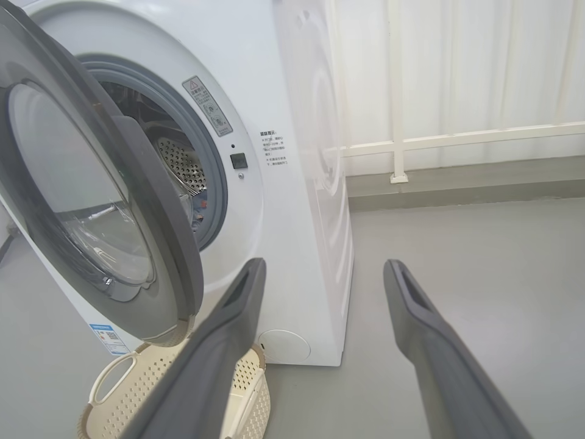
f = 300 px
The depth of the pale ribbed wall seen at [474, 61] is 1.13 metres.
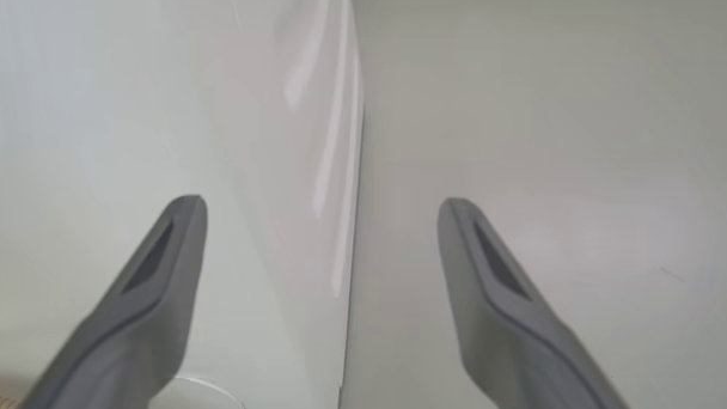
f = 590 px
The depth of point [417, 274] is 0.57 metres.
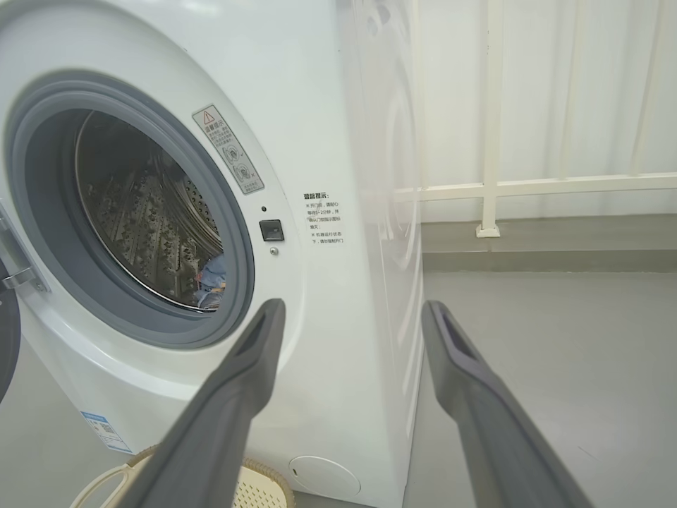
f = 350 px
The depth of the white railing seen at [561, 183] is 1.07 metres.
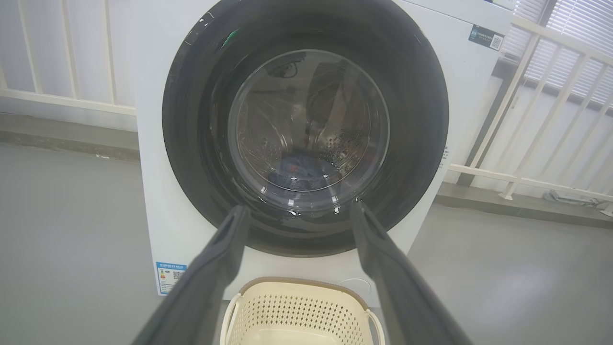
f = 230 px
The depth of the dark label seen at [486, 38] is 0.37 metres.
